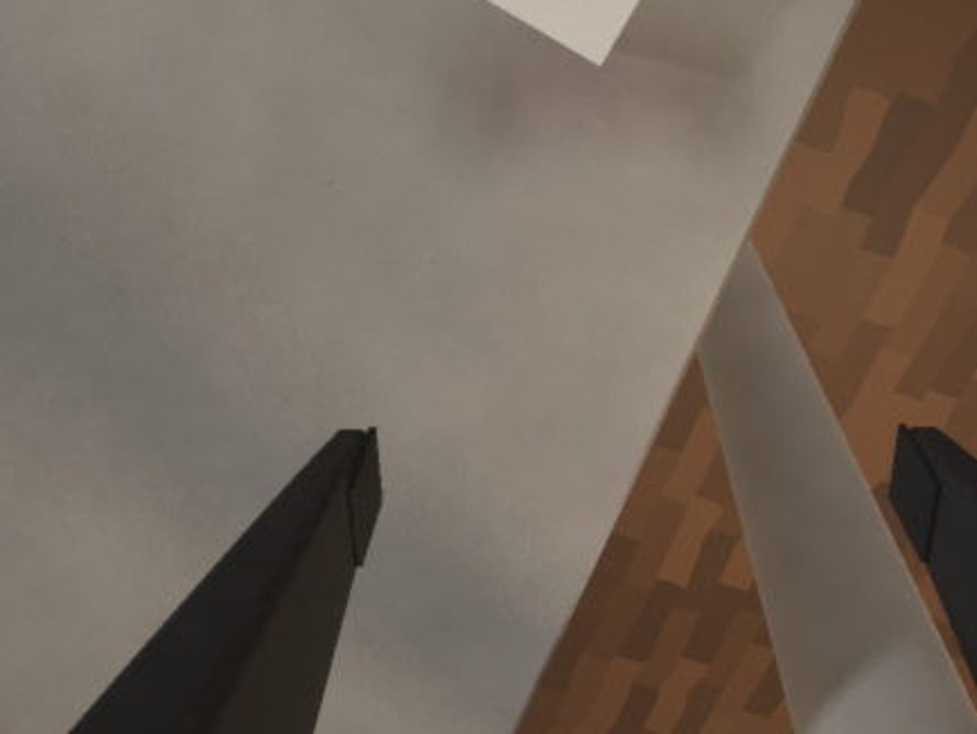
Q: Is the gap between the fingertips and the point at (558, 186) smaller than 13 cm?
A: Yes
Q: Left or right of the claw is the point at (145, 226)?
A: Left
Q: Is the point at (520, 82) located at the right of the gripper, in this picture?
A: No
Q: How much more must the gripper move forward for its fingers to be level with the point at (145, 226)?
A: 9.7 cm
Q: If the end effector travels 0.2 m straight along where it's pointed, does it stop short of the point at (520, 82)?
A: No
